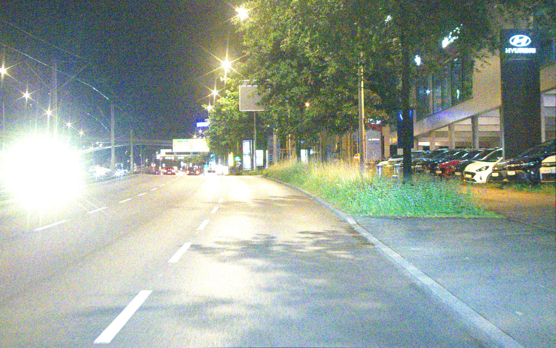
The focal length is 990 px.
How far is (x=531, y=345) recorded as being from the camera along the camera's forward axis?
7.88 meters

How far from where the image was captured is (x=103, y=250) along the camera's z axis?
52.7 ft

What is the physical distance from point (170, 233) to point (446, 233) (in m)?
5.26

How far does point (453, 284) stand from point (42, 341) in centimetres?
516

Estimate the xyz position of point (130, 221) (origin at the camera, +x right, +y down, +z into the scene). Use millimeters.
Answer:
(-3343, 1148, 22745)

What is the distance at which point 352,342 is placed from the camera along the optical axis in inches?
324

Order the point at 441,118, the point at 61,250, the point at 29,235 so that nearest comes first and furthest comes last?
1. the point at 61,250
2. the point at 29,235
3. the point at 441,118

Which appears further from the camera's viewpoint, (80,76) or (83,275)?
(80,76)

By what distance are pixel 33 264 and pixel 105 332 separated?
5.71m

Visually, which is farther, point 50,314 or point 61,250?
point 61,250

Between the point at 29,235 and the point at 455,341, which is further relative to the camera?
the point at 29,235

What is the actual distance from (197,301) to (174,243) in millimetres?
6693

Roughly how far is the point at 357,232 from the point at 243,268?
21.1 feet

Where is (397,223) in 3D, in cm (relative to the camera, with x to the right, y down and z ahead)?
(255, 109, 2079)

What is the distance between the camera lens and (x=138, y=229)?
19851mm

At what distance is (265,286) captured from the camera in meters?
11.5

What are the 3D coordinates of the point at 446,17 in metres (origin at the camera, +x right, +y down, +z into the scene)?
(3.57, -3.18, 20.75)

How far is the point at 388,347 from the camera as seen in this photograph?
26.4 feet

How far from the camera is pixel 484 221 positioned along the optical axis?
19686 millimetres

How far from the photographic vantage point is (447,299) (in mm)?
10458

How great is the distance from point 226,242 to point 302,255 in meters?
2.52

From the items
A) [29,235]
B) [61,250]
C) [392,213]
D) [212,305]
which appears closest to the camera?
[212,305]

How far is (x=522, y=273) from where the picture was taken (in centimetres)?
1186
